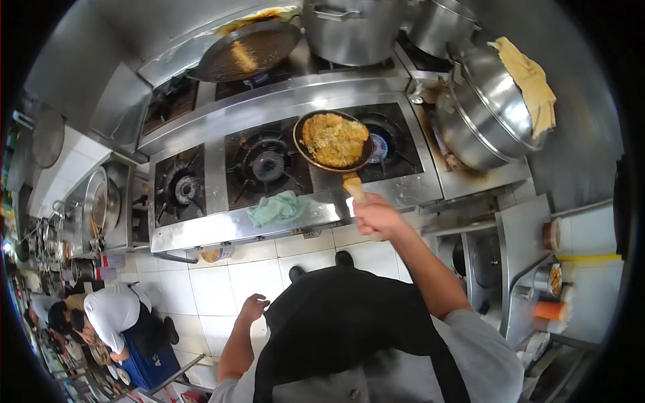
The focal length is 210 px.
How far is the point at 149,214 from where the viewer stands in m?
0.702

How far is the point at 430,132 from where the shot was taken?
68.5 cm

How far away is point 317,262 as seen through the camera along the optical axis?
1340 mm

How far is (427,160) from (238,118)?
2.425 ft

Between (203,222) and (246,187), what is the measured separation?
0.766 feet

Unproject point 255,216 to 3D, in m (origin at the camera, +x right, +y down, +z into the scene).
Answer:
(-0.191, 0.029, 0.640)

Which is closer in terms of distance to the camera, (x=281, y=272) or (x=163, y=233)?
(x=163, y=233)

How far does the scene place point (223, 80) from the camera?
0.581 meters

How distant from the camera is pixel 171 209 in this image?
2.334 feet

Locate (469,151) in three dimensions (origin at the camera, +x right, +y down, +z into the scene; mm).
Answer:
(568, -205, 587)

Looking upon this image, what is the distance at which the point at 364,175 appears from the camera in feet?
2.172

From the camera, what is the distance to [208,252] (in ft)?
3.790

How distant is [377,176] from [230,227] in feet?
1.831

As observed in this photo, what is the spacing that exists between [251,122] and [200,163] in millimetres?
260

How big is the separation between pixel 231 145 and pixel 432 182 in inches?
29.37

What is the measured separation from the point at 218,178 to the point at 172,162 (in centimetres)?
27.4

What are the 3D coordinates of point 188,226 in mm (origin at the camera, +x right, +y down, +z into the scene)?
(-502, 78, 711)

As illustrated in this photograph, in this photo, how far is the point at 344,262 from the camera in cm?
130.8

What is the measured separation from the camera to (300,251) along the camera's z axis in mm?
1349
